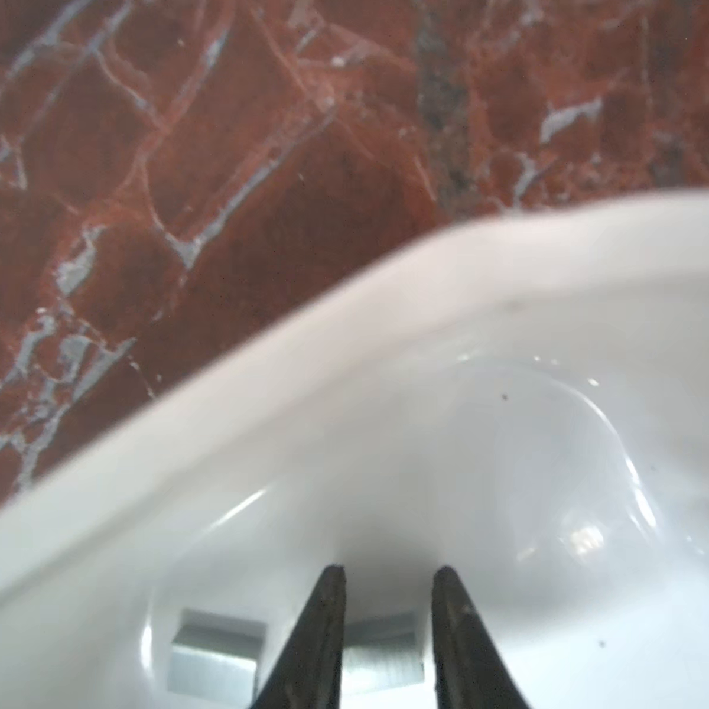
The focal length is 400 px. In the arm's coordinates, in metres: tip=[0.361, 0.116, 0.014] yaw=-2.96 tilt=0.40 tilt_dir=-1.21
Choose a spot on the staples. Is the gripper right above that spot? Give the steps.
Staples: pixel (382, 659)
Spot straight below the gripper: (381, 578)
Error right in the image ~ 0.000 m
Error up in the image ~ -0.018 m
Image right, in the arm's axes = (cos(yaw), sin(yaw)) = (cos(-2.96), sin(-2.96)) = (-0.984, -0.181)
Image up, in the arm's axes = (-sin(yaw), cos(yaw)) = (0.181, -0.984)
Move = error right * image right + error up * image up = 0.000 * (-0.984, -0.181) + (-0.018) * (0.181, -0.984) = (-0.003, 0.018) m
Target = tip + move = (0.361, 0.116) + (-0.003, 0.018) = (0.358, 0.134) m
Length of the move = sqrt((-0.003)**2 + 0.018**2) = 0.018 m
Lined up (within 0.02 m)? 0.018 < 0.02, so yes
